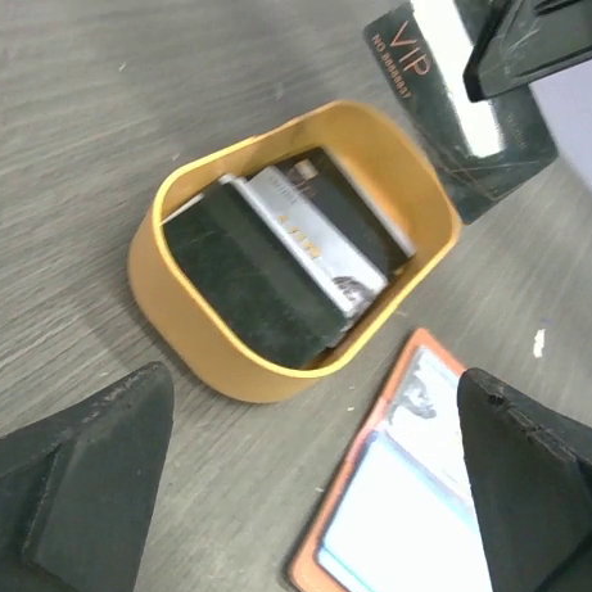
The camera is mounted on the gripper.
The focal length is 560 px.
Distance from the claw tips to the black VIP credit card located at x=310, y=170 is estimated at 18.5 cm.
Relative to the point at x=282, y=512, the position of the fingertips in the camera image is higher.
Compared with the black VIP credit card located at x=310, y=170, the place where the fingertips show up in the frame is lower.
